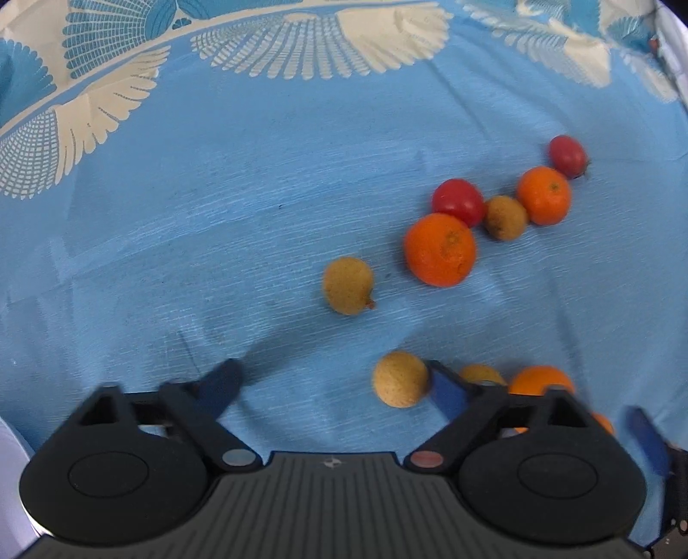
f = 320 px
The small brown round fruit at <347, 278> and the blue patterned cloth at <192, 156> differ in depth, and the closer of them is the small brown round fruit.
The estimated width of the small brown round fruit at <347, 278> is 24 millimeters.
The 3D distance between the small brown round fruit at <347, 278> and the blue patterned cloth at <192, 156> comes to 141 millimeters.
